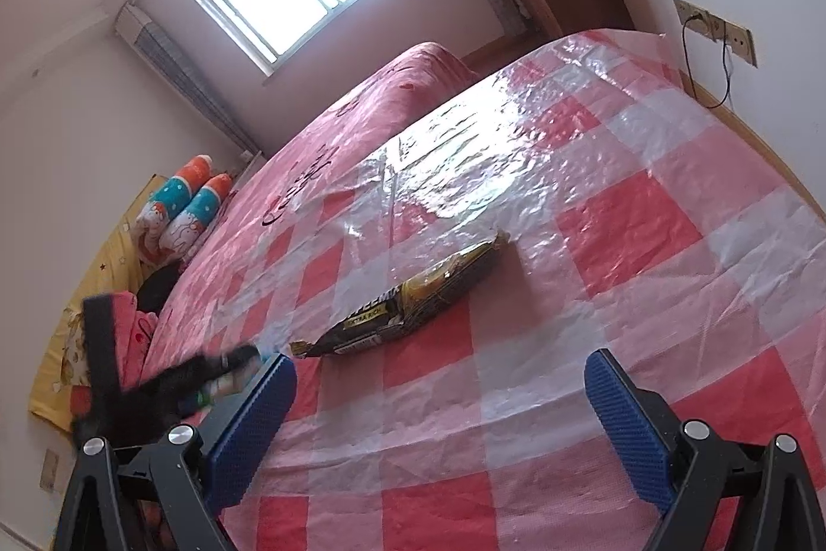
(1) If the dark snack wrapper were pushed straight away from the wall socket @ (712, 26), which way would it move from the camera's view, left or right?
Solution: Left
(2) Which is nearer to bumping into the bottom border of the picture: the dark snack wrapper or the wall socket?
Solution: The dark snack wrapper
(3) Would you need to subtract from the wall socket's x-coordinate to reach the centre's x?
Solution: Yes
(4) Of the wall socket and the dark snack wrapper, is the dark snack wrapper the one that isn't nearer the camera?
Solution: No
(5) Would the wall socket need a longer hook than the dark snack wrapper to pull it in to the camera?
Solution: Yes
